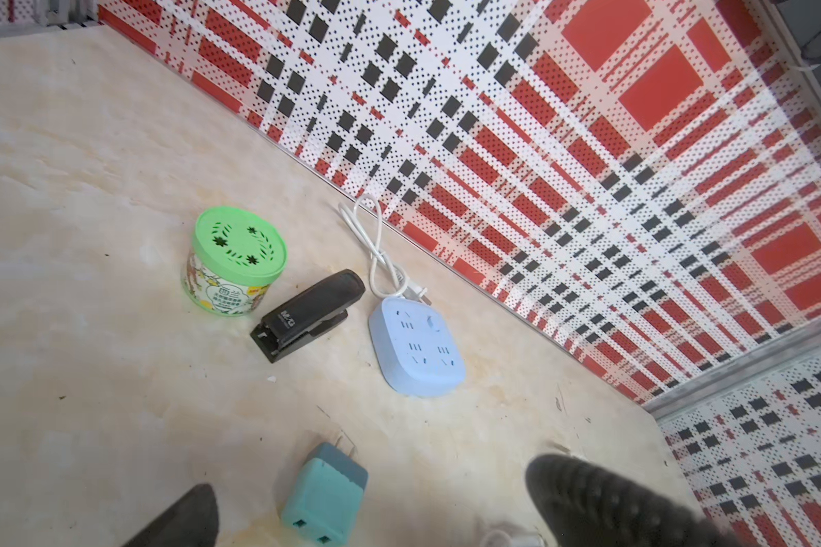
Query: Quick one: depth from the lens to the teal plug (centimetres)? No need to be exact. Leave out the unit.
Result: 21
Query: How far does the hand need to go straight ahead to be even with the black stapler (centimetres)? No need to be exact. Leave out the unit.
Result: 19
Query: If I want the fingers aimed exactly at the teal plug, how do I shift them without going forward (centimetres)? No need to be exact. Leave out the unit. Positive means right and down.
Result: [-4, 11]
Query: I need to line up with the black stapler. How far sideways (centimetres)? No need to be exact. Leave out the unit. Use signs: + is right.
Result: -6
